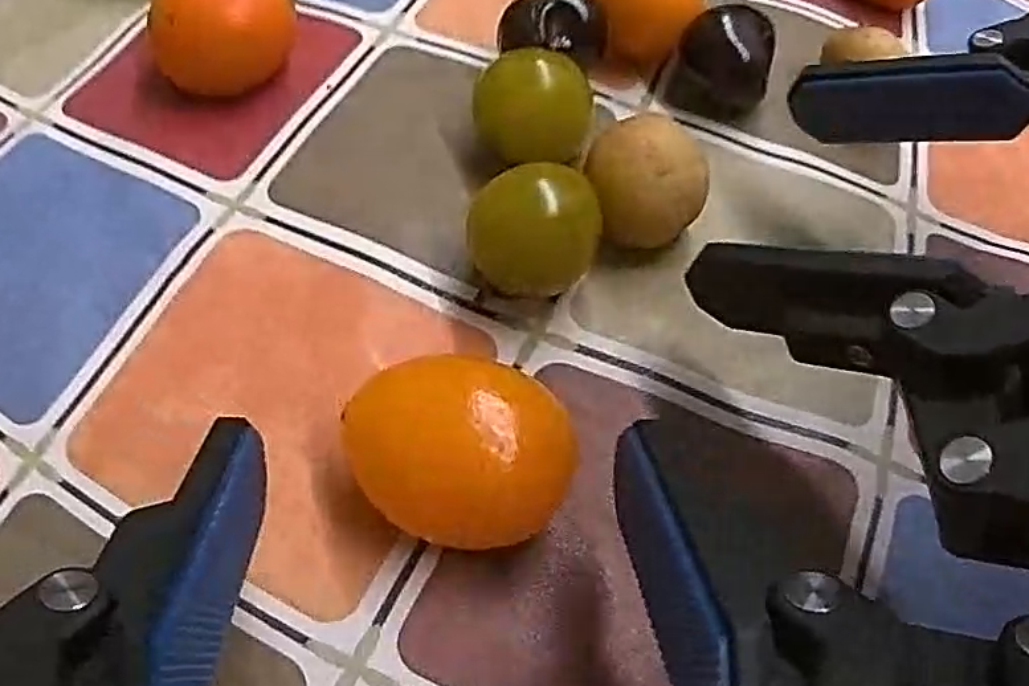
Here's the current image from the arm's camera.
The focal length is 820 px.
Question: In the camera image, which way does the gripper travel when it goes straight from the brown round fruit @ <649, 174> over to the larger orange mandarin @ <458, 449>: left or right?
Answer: left

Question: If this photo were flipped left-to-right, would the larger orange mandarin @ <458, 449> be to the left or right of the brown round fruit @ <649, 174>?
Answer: right

